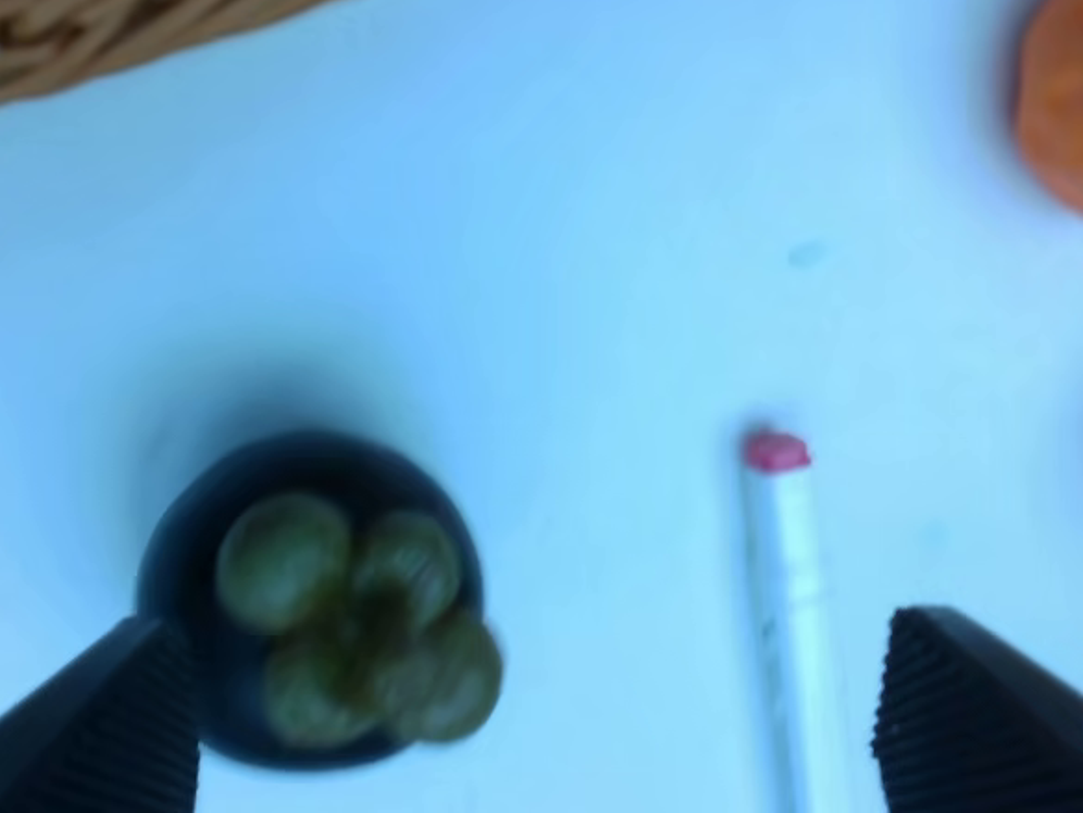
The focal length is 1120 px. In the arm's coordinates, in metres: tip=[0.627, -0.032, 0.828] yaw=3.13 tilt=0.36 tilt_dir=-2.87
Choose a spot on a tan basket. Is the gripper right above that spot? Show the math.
Tan basket: at (17, 12)
Spot straight below the gripper: (325, 366)
Error right in the picture ≈ -0.049 m
Error up in the picture ≈ 0.067 m
Picture right, in the arm's axes = (cos(yaw), sin(yaw)) = (cos(3.13), sin(3.13)) = (-1.000, 0.012)
Picture up, in the arm's axes = (-sin(yaw), cos(yaw)) = (-0.012, -1.000)
Move = error right × picture right + error up × picture up = -0.049 × (-1.000, 0.012) + 0.067 × (-0.012, -1.000) = (0.048, -0.068) m
Goal = tip + move = (0.627, -0.032) + (0.048, -0.068) = (0.675, -0.100) m
Length of the move = √(0.048² + (-0.068)²) = 0.083 m
Lined up (within 0.02 m)? 0.083 ≥ 0.02, so no
